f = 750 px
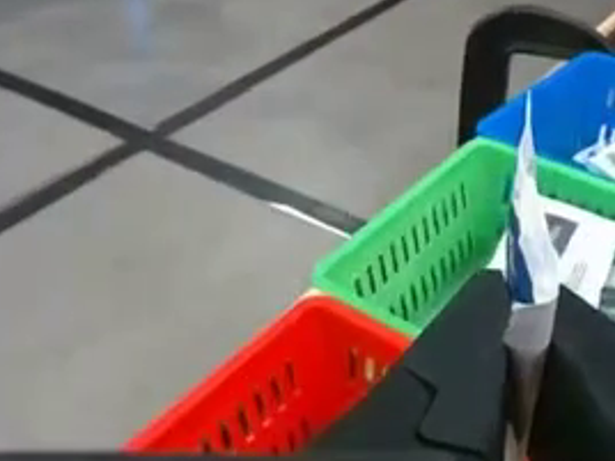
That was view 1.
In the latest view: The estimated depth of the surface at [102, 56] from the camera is 262 cm.
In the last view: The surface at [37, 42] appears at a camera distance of 273 cm.
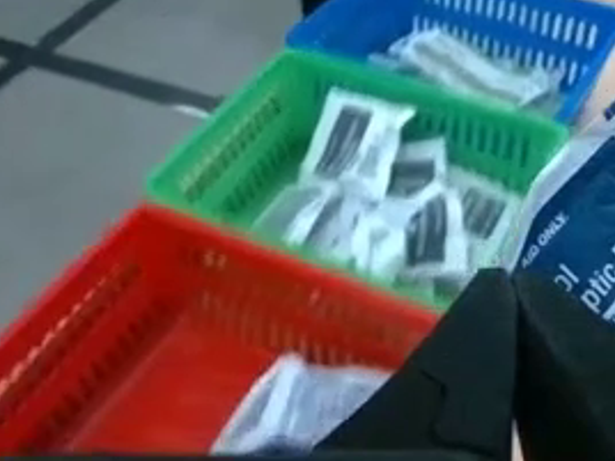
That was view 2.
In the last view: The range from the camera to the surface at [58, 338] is 30 cm.
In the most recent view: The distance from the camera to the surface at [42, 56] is 215 cm.
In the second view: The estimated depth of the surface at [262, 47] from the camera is 206 cm.
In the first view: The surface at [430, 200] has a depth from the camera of 30 cm.
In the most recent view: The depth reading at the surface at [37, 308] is 29 cm.
